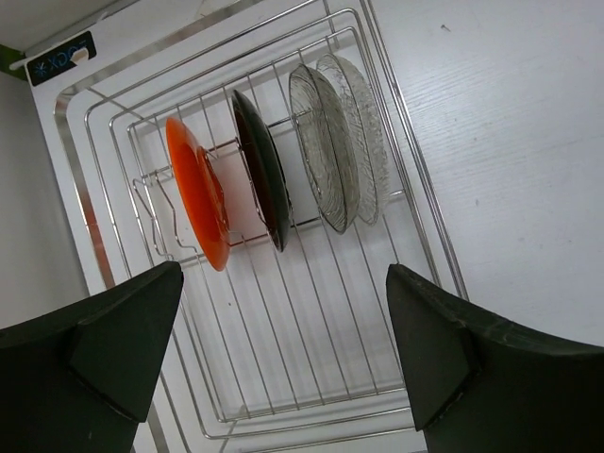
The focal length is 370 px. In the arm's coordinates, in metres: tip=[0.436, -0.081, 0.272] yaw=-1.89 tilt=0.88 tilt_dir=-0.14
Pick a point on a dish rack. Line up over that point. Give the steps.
Dish rack: at (284, 351)
Spot straight below the gripper: (344, 240)
Gap right in the picture ≈ -0.069 m
Gap up in the picture ≈ -0.129 m
Picture right, in the arm's axes = (cos(yaw), sin(yaw)) = (cos(-1.89), sin(-1.89)) = (-0.314, -0.949)
Picture up, in the arm's axes = (-sin(yaw), cos(yaw)) = (0.949, -0.314)
Move = gap right * picture right + gap up * picture up = -0.069 * (-0.314, -0.949) + (-0.129) * (0.949, -0.314) = (-0.101, 0.106) m
Goal = tip + move = (0.436, -0.081) + (-0.101, 0.106) = (0.335, 0.025) m
Distance to move = sqrt((-0.101)^2 + 0.106^2) = 0.146 m
Lined up to begin with (within 0.02 m)? 0.146 >= 0.02, so no
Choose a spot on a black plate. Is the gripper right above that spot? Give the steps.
Black plate: at (259, 148)
Spot straight below the gripper: (344, 240)
Gap right in the picture ≈ -0.050 m
Gap up in the picture ≈ 0.075 m
Picture right, in the arm's axes = (cos(yaw), sin(yaw)) = (cos(-1.89), sin(-1.89)) = (-0.314, -0.949)
Picture up, in the arm's axes = (-sin(yaw), cos(yaw)) = (0.949, -0.314)
Move = gap right * picture right + gap up * picture up = -0.050 * (-0.314, -0.949) + 0.075 * (0.949, -0.314) = (0.087, 0.024) m
Goal = tip + move = (0.436, -0.081) + (0.087, 0.024) = (0.523, -0.057) m
Distance to move = sqrt(0.087^2 + 0.024^2) = 0.090 m
Lined up (within 0.02 m)? 0.090 >= 0.02, so no
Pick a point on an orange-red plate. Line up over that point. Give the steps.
Orange-red plate: at (200, 189)
Spot straight below the gripper: (344, 240)
Gap right in the picture ≈ -0.102 m
Gap up in the picture ≈ 0.047 m
Picture right, in the arm's axes = (cos(yaw), sin(yaw)) = (cos(-1.89), sin(-1.89)) = (-0.314, -0.949)
Picture up, in the arm's axes = (-sin(yaw), cos(yaw)) = (0.949, -0.314)
Move = gap right * picture right + gap up * picture up = -0.102 * (-0.314, -0.949) + 0.047 * (0.949, -0.314) = (0.077, 0.082) m
Goal = tip + move = (0.436, -0.081) + (0.077, 0.082) = (0.513, 0.001) m
Distance to move = sqrt(0.077^2 + 0.082^2) = 0.112 m
Lined up to begin with (within 0.02 m)? 0.112 >= 0.02, so no
